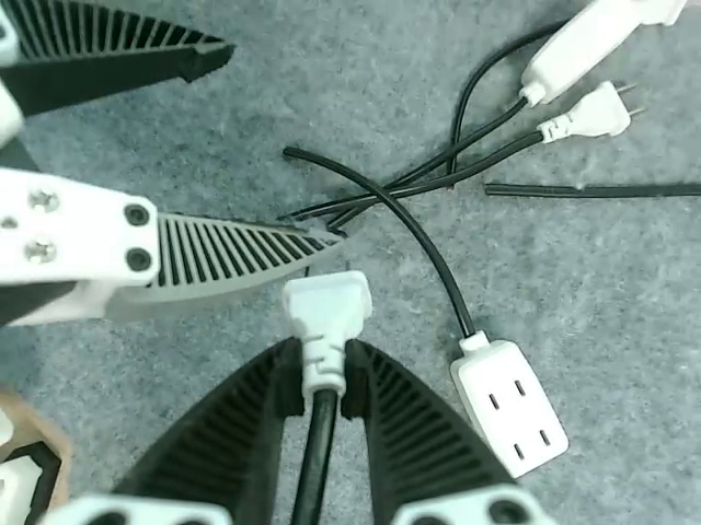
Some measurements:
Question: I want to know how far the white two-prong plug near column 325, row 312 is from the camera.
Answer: 12 centimeters.

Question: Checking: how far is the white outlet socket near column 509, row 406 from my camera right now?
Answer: 19 centimeters.

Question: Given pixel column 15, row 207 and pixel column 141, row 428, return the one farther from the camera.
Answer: Pixel column 141, row 428.

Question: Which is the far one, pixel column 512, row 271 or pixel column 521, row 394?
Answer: Pixel column 512, row 271.

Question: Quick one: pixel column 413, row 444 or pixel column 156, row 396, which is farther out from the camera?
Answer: Pixel column 156, row 396.

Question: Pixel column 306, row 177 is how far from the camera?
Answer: 23 centimeters.

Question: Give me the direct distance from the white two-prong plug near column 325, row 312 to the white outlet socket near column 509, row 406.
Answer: 10 centimeters.

